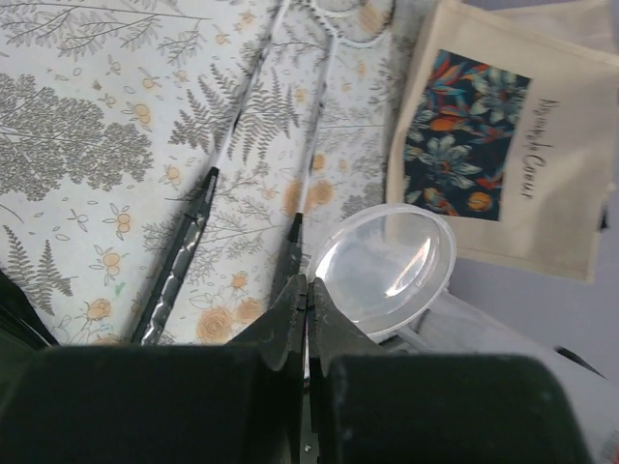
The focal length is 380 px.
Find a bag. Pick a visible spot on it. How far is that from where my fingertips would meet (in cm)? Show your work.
Where the fingertips would meet: at (306, 284), depth ≈ 14.9 cm
Bag: at (504, 139), depth ≈ 47.2 cm
Forward = object depth - fingertip depth = 47.2 - 14.9 = 32.3 cm
Right of the fingertips ≈ 24.6 cm
Down from the fingertips ≈ -14.0 cm
Distance = √(forward² + right² + down²) = √(32.3² + 24.6² + (-14.0)²) = 42.9 cm
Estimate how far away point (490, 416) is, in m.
0.031
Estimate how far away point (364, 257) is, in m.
0.168
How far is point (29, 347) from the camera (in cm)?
27.8
